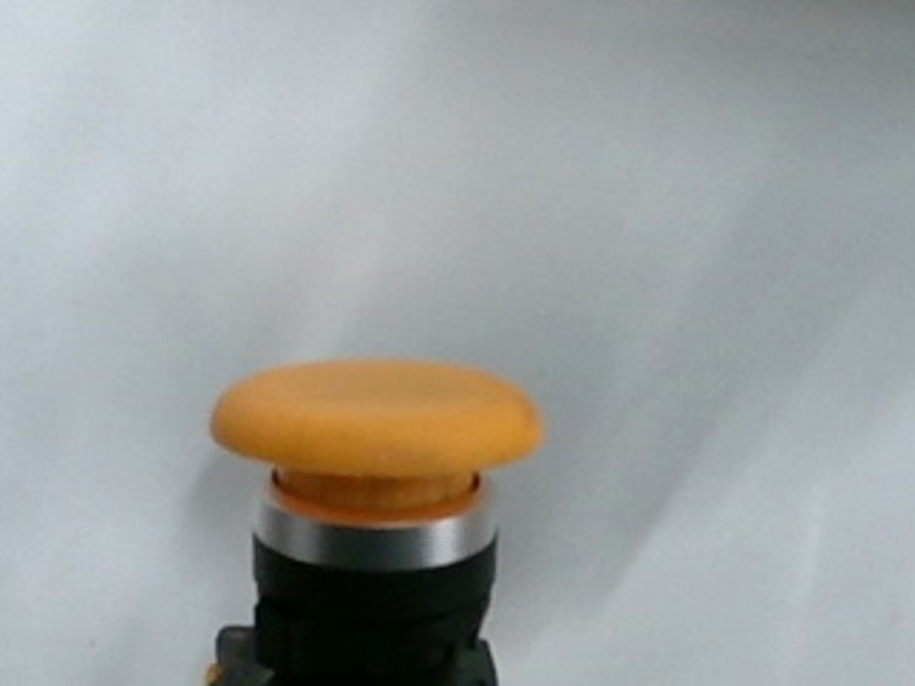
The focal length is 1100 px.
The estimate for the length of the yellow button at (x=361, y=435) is 4 cm.
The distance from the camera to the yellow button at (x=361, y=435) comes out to 13 cm.
